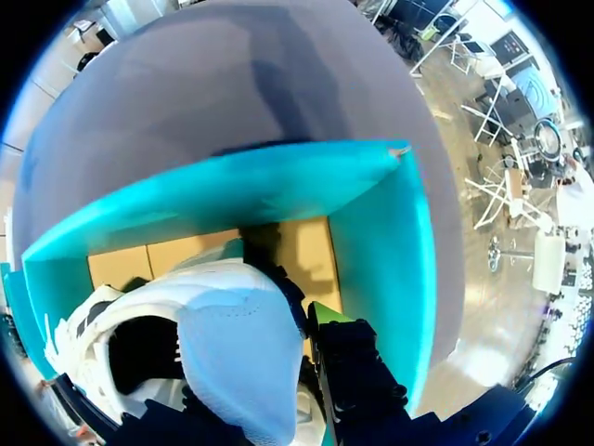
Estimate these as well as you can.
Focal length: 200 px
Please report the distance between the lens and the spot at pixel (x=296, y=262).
7.9 inches.
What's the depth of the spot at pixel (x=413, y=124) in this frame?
9.1 inches.
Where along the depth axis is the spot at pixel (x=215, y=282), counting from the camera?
3.1 inches.
